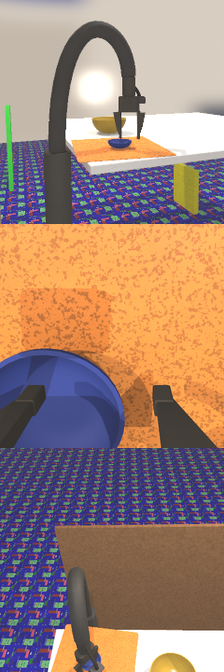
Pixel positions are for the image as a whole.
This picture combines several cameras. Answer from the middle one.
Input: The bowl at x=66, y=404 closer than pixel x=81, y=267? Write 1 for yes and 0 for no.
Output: 0
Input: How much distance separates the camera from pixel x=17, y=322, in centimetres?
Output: approximately 17.4 centimetres
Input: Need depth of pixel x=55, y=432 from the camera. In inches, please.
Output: approximately 7.6 inches
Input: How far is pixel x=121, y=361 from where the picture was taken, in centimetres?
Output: approximately 17.7 centimetres
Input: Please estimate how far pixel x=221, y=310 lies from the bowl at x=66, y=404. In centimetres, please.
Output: approximately 12.2 centimetres
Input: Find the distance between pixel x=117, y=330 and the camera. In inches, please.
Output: approximately 6.7 inches
